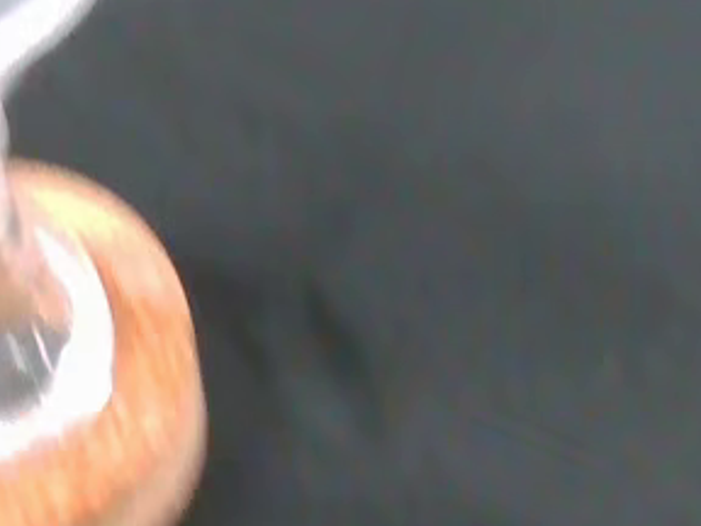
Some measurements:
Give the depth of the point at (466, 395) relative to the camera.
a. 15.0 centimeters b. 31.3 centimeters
b

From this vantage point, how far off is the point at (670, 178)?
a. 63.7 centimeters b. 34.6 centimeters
b

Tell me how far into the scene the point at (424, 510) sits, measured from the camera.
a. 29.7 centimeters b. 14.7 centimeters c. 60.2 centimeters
a

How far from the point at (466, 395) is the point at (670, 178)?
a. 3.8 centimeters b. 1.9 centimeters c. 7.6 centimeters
c

